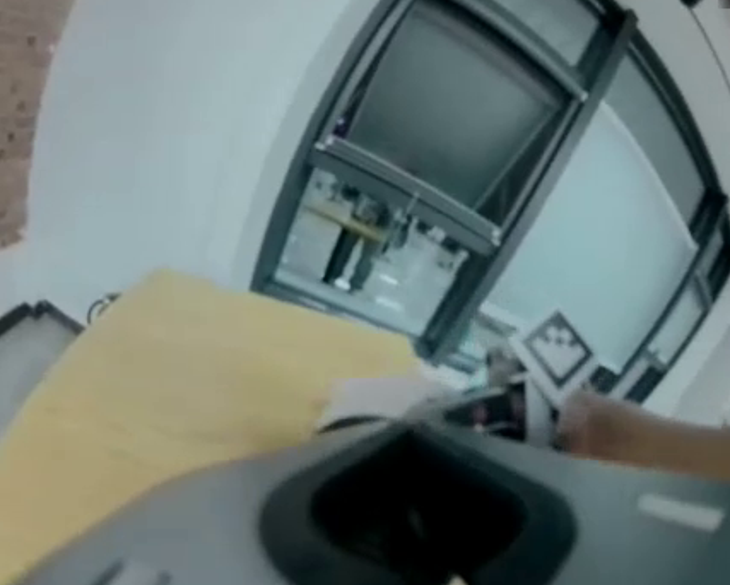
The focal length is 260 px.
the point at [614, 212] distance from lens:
0.948 m
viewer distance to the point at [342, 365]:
0.482 m
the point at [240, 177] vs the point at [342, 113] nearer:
the point at [240, 177]
